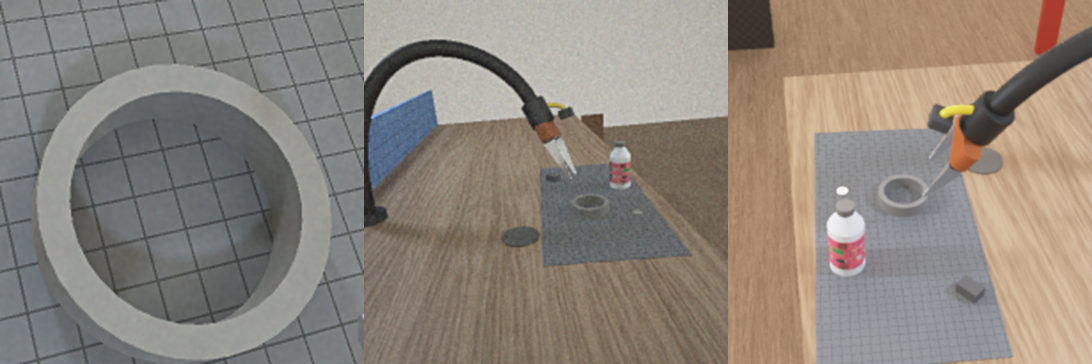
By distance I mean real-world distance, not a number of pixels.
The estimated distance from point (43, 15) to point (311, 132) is 11.0 cm.
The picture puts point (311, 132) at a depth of 26.9 cm.
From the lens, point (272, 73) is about 27.2 cm away.
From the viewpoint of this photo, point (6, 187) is 23.0 cm away.
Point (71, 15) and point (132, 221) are 8.2 cm apart.
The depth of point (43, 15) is 25.3 cm.
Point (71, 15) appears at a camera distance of 25.6 cm.
